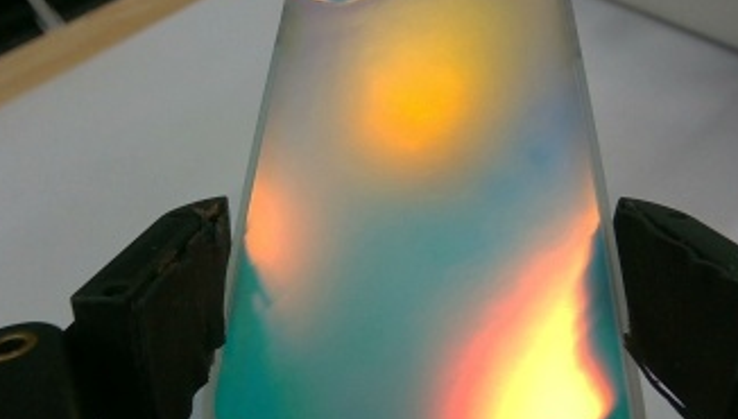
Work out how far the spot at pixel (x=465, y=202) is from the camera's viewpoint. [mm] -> 111
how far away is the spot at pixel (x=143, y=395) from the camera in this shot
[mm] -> 68
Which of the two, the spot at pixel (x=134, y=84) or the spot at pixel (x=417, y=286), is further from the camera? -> spot at pixel (x=134, y=84)
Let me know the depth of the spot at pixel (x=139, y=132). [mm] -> 298
